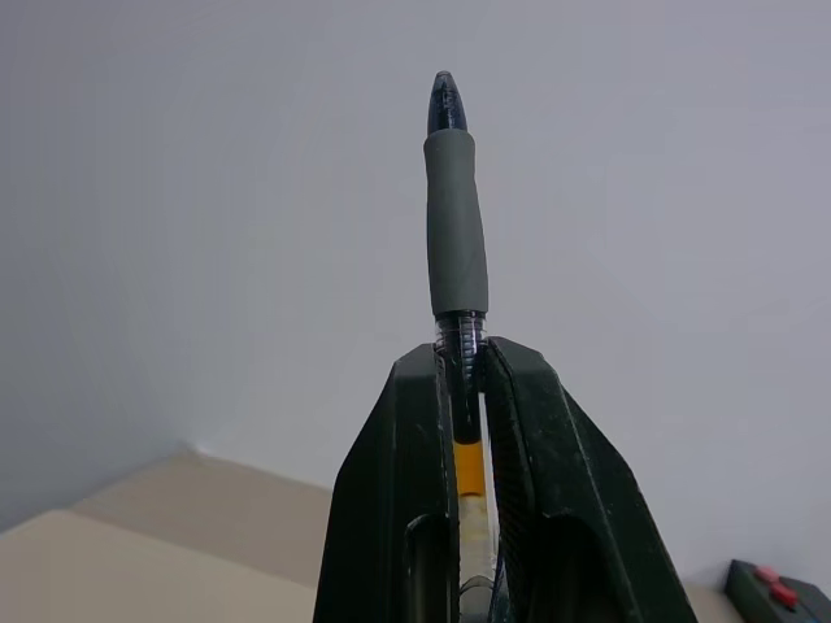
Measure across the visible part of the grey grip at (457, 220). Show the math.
True size ≈ 1.2 cm
Opposite edges: (427, 222), (480, 219)
Size in the image = sqrt((480 - 427)^2 + (222 - 219)^2) = 53 px
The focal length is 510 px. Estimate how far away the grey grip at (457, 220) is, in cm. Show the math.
Depth = focal length * true size / size in the image = 510 * 1.2 / 53 = 11.5 cm
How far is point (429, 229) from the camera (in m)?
0.115
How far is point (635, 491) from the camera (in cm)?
6.2
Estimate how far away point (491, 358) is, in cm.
9.2
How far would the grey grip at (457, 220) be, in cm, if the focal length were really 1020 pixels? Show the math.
Depth = focal length * true size / size in the image = 1020 * 1.2 / 53 = 23.1 cm
